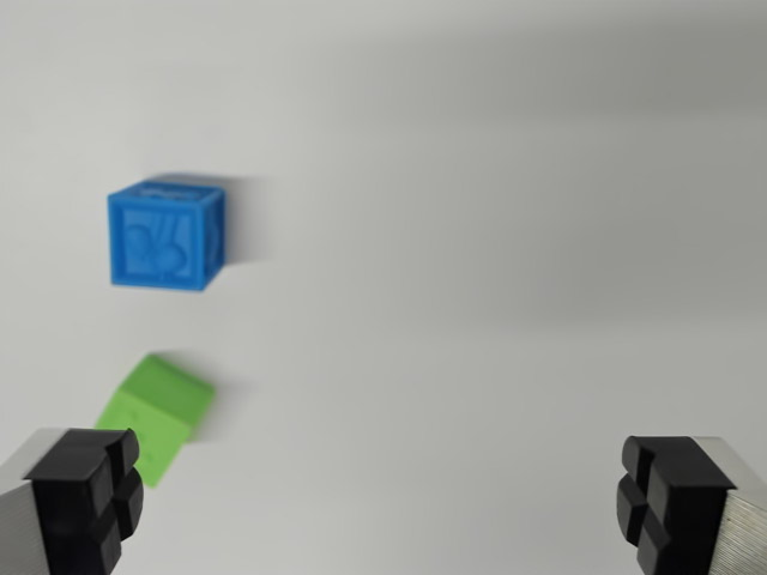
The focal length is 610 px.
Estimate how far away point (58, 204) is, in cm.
39.8
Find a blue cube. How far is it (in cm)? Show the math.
Position in the image: (165, 234)
Opposite edges: (109, 235), (224, 235)
Apparent span = 224 - 109 = 115 px
Real span: about 6.9 cm
Depth = focal length * real span / apparent span = 610 * 6.9 / 115 = 36.6 cm
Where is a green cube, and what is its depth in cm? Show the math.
Position in the image: (158, 415)
Opposite edges: (115, 389), (187, 441)
Apparent span = sqrt((187 - 115)^2 + (441 - 389)^2) = 89 px
Real span: about 5.6 cm
Depth = focal length * real span / apparent span = 610 * 5.6 / 89 = 38.4 cm
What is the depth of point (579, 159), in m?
0.394
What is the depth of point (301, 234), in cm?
40.7
